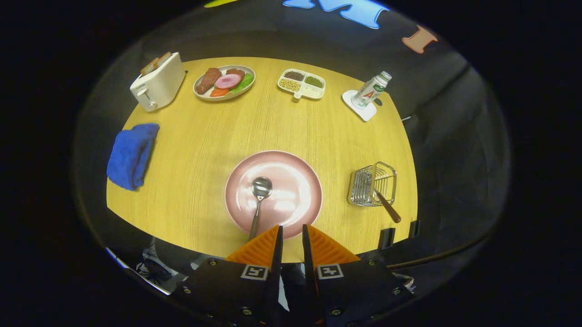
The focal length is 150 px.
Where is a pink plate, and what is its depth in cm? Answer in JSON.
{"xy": [300, 181], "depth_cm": 33.2}
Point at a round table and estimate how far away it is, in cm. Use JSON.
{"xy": [204, 149], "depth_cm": 31.0}
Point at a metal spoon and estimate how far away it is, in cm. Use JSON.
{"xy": [260, 195], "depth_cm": 29.7}
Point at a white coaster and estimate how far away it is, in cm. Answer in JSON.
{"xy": [366, 113], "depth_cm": 48.5}
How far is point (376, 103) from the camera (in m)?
0.556
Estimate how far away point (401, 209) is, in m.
0.396
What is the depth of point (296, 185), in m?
0.329
